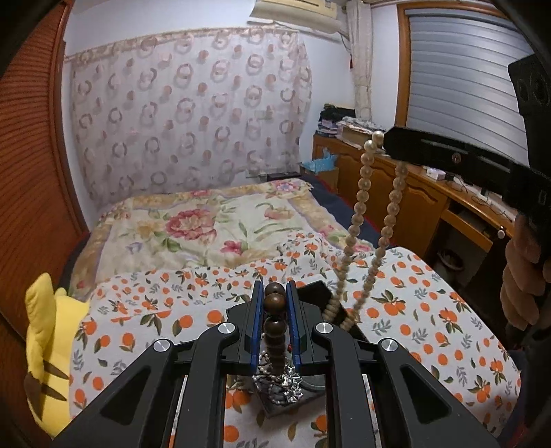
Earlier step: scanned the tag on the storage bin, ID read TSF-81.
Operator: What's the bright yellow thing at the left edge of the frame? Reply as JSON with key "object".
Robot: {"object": "chair"}
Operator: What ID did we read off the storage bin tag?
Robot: The storage bin tag read TSF-81.
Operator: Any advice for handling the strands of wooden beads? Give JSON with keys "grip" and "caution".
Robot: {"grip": "pinch gently around a bead and lift slowly", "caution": "keep the strands from snagging or tangling"}
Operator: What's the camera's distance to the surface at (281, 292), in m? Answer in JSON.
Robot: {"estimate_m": 0.12}
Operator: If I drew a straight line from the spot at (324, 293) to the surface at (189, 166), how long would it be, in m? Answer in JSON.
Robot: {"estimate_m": 1.87}
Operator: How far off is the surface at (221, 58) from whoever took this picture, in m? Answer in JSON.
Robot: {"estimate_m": 1.32}
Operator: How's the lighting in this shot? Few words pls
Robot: Bright, even indoor light
